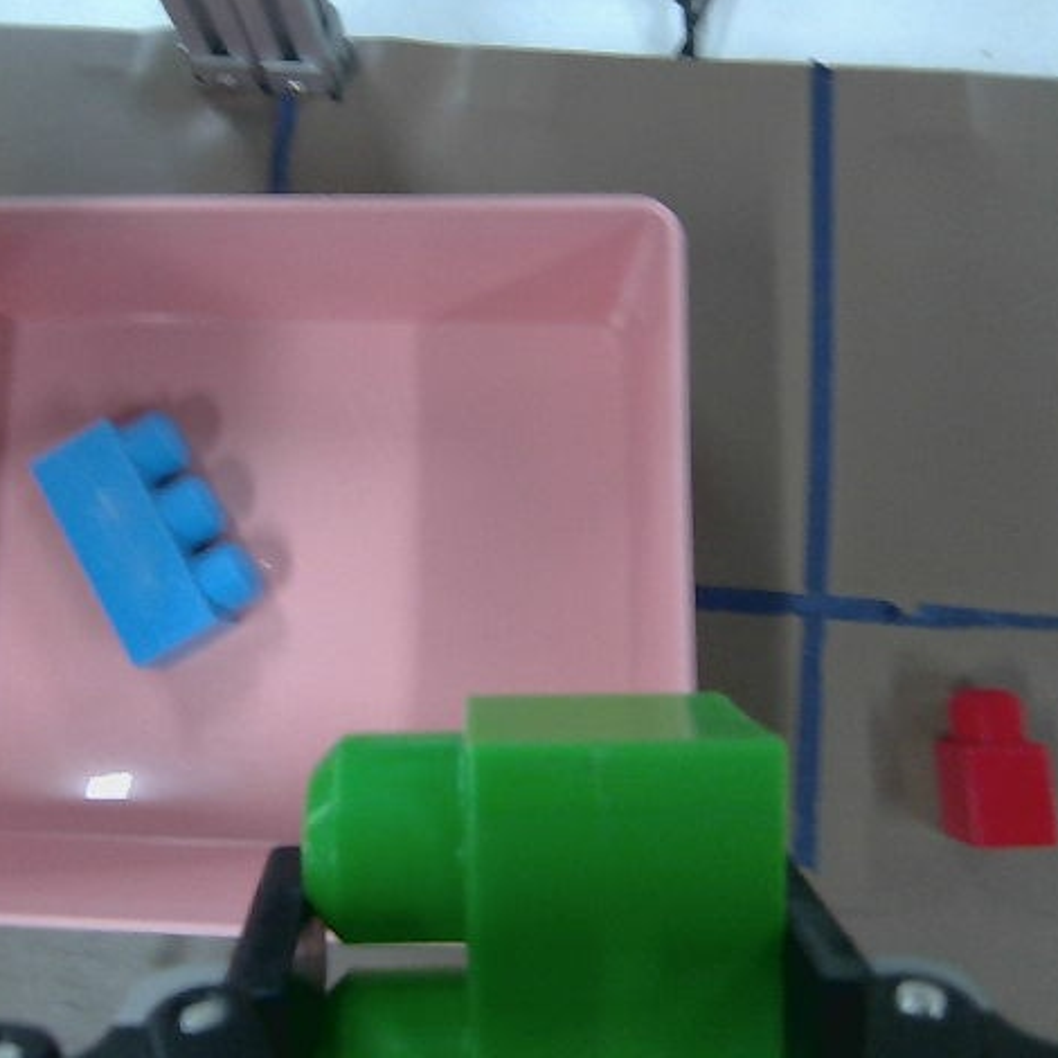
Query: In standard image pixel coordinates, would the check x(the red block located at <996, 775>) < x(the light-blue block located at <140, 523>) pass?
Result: no
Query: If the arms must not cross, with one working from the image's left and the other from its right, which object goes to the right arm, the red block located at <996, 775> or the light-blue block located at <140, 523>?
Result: the red block
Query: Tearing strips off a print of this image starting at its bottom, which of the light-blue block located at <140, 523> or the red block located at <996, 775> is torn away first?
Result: the red block
